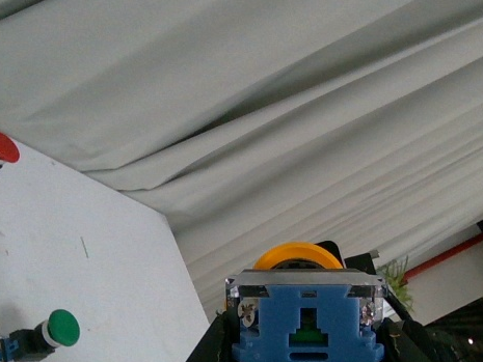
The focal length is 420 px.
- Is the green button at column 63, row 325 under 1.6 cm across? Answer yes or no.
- No.
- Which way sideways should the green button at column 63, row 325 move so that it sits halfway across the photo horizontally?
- Right.
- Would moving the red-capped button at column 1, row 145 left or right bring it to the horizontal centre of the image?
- Right.
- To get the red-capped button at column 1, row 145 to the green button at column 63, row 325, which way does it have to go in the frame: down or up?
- Down.
